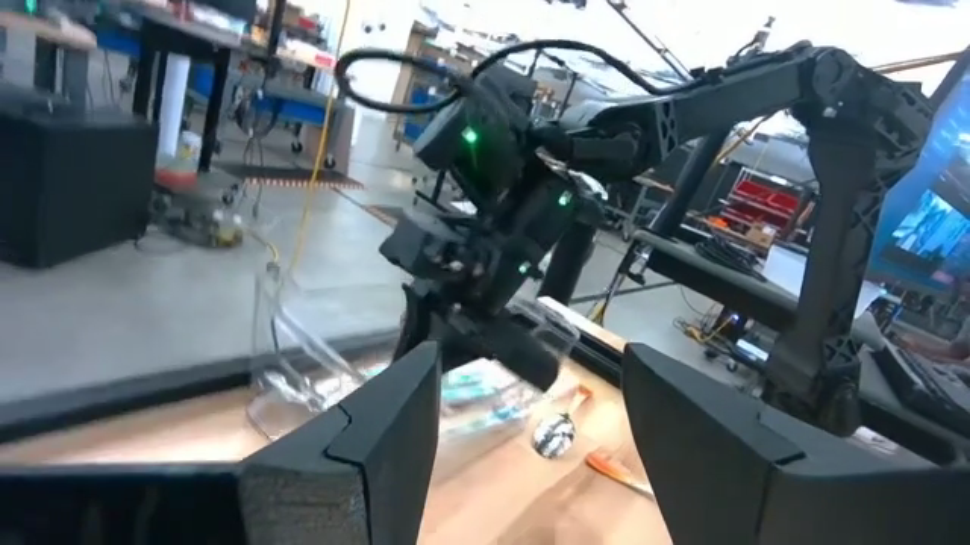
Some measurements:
Which way is the spoon located at (553, 436) from the gripper, left or right?

Right

quick one: wrist camera frame, up or down for the fingers to point at the spoon located at (553, 436)

Down

Tell me how far into the scene the spoon located at (553, 436) sits, measured from the camera. Measure in millimetres.

474mm

